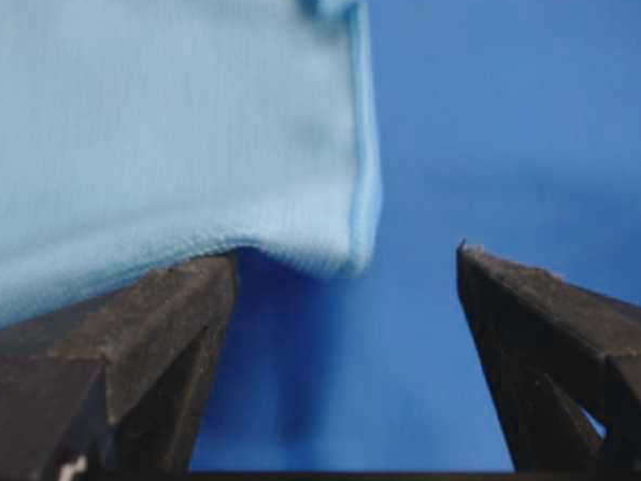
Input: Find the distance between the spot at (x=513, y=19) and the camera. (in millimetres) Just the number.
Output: 256
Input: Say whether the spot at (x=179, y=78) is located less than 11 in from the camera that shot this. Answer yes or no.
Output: yes
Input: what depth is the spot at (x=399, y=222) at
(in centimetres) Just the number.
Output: 22.2
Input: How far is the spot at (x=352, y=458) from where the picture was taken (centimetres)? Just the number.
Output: 19.9
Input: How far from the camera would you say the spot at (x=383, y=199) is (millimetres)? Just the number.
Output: 224
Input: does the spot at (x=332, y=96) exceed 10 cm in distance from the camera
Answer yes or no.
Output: yes
